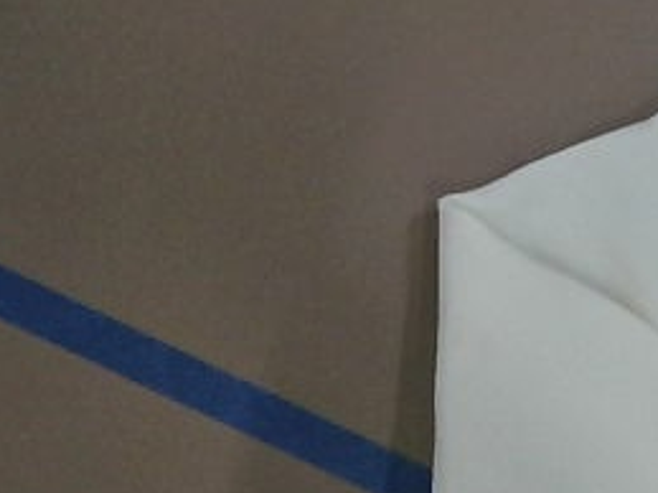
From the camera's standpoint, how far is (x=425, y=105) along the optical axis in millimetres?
290

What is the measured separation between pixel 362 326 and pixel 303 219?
1.12 inches

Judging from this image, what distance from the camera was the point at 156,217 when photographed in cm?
27.7

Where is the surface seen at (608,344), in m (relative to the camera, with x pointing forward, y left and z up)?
(0.280, -0.067, -0.024)

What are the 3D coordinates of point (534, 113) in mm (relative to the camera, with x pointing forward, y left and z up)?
(293, -52, 33)

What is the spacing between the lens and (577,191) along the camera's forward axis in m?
0.289

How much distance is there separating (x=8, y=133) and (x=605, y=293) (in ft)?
0.475

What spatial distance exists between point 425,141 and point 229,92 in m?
0.048

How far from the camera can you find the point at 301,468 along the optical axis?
0.270m

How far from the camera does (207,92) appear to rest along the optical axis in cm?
28.4

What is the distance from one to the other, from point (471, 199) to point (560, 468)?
6.6 cm

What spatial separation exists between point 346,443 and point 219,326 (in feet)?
0.128

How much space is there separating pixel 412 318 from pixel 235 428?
4.7 centimetres

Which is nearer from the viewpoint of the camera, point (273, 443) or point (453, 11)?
point (273, 443)

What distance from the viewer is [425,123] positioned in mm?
289

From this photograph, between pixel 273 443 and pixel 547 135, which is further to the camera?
pixel 547 135

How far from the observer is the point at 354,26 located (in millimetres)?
292

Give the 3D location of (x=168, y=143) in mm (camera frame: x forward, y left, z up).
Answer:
(281, 37, 24)

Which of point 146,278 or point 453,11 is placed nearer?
point 146,278

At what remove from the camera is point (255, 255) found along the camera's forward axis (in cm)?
27.8

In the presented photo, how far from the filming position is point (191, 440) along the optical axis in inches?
10.59
